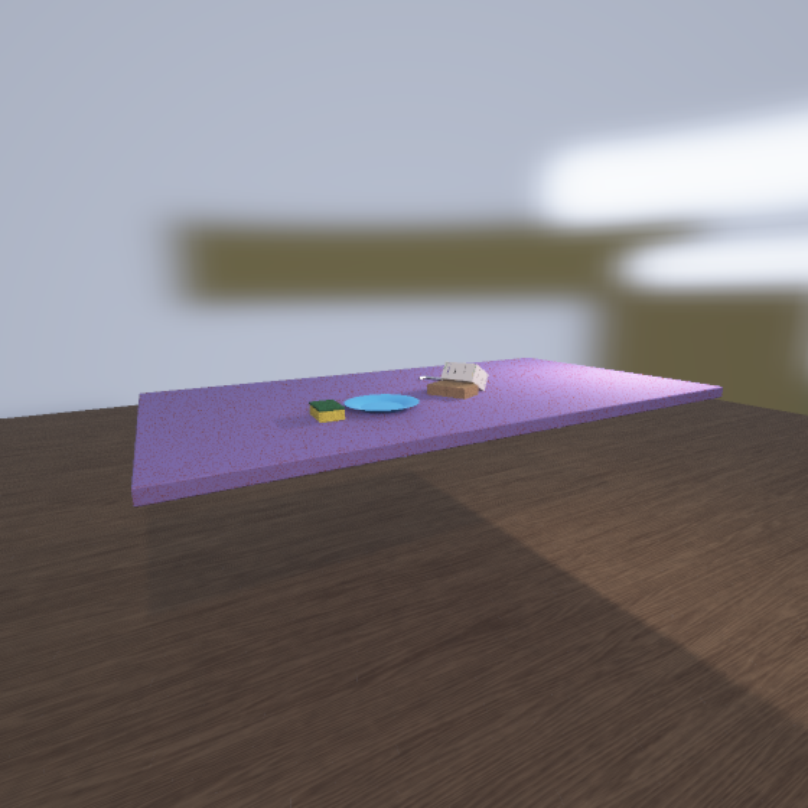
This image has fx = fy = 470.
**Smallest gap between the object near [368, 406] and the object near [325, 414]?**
0.024 meters

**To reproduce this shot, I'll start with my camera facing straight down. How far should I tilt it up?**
77°

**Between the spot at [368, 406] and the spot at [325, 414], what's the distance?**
0.155 meters

